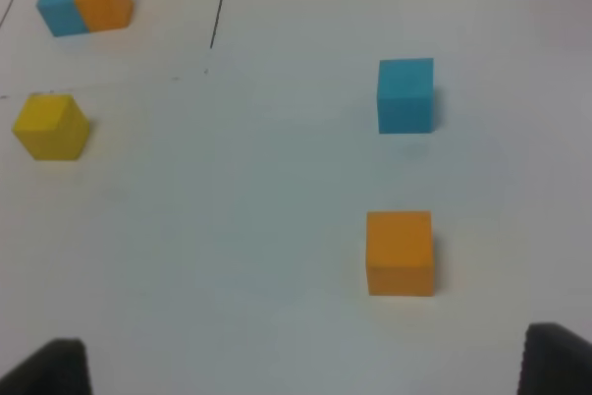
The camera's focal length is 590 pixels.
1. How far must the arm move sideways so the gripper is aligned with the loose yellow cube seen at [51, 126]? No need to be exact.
186 millimeters left to line up with the loose yellow cube seen at [51, 126].
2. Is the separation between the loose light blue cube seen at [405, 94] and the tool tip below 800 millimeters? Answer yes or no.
yes
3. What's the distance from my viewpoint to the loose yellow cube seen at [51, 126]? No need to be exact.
Somewhere near 487 millimeters.
